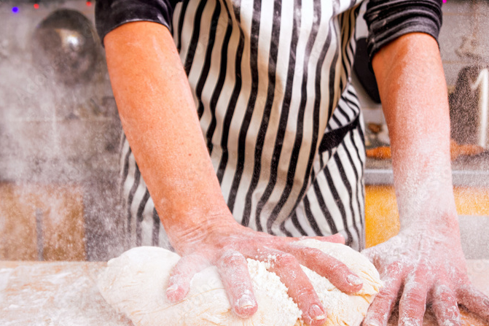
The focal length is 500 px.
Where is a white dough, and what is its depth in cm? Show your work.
Location: (213, 305)
Opposite edges: (102, 294), (366, 305)
Size in pixels = sqrt((366 - 102)^2 + (305 - 294)^2) = 264 px
Real size: about 22.3 cm
Distance = focal length * real size / size in pixels = 500 * 22.3 / 264 = 42.2 cm
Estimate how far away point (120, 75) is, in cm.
50.9
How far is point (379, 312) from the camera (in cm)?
43.6
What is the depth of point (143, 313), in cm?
43.2
